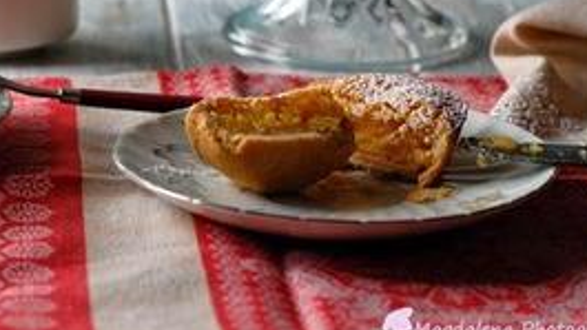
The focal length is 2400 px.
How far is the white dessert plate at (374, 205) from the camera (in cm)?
90.5
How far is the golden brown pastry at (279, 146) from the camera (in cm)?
91.1
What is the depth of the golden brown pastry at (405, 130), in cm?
93.1
